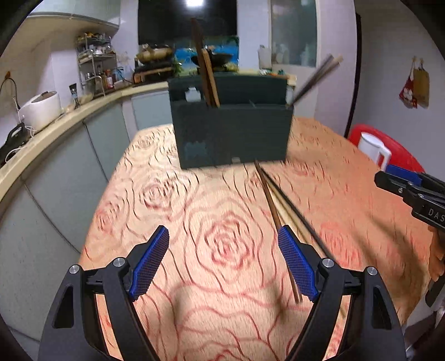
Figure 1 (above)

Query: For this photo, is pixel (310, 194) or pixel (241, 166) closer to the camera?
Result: Pixel (310, 194).
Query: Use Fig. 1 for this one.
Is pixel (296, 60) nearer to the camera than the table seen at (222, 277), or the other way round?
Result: The table seen at (222, 277).
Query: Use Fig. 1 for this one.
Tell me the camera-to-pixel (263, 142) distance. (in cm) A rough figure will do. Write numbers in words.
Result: Thirty centimetres.
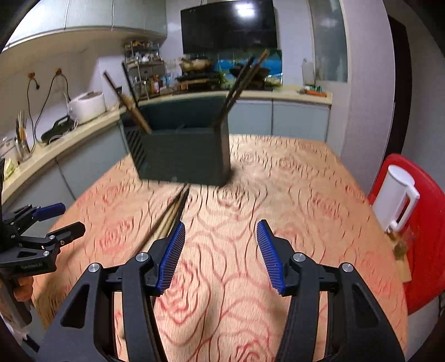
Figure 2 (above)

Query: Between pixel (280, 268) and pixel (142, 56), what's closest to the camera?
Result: Pixel (280, 268).
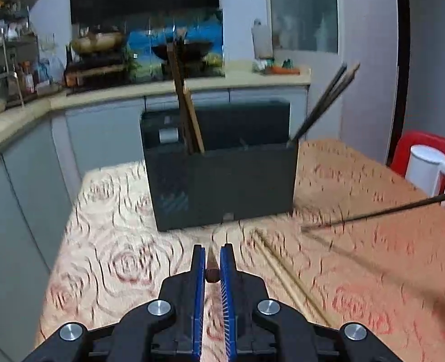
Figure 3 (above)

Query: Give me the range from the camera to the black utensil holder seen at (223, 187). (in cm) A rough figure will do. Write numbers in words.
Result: Thirty-eight centimetres.
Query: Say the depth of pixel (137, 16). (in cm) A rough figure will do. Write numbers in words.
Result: One hundred forty centimetres.
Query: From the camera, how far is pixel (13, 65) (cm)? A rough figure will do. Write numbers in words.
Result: One hundred four centimetres.
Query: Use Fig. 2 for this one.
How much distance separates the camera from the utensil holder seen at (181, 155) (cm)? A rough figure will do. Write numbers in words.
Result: Thirty centimetres.
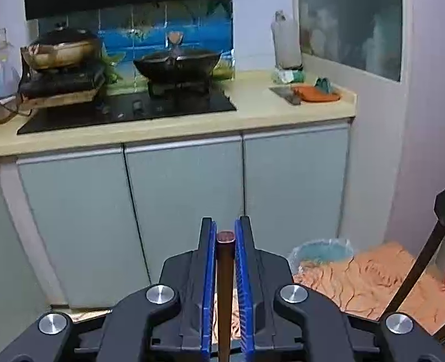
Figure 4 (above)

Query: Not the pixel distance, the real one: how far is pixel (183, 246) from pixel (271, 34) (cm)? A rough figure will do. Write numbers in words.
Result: One hundred centimetres.
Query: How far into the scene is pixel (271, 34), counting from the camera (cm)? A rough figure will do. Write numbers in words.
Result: One hundred forty-five centimetres.
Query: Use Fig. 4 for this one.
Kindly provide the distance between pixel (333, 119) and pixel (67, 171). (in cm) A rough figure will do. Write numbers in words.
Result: Eighty-seven centimetres.
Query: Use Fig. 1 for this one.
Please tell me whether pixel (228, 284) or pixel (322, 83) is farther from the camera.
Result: Pixel (322, 83).
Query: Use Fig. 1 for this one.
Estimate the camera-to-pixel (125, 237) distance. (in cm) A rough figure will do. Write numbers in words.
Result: Twenty centimetres.
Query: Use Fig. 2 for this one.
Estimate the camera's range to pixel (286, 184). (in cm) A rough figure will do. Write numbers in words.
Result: Thirty-two centimetres.
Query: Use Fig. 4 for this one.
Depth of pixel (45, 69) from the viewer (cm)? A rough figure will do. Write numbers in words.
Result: One hundred two centimetres.
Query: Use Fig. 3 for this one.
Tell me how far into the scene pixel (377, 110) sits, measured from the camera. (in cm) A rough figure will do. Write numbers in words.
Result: One hundred five centimetres.
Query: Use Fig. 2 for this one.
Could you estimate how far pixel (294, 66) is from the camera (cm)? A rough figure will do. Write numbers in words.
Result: One hundred seventeen centimetres.
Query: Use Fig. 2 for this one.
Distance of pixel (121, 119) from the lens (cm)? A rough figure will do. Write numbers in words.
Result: Twenty-nine centimetres.
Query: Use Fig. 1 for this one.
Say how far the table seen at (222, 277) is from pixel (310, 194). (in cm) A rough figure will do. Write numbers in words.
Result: Nineteen centimetres.
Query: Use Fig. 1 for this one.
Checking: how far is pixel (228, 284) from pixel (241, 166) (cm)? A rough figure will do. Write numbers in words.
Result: Twenty-two centimetres.
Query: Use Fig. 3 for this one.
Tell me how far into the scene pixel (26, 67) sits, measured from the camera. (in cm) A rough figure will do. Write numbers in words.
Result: One hundred sixteen centimetres.
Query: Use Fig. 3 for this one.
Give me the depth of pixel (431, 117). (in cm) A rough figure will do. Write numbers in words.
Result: One hundred eighty centimetres.
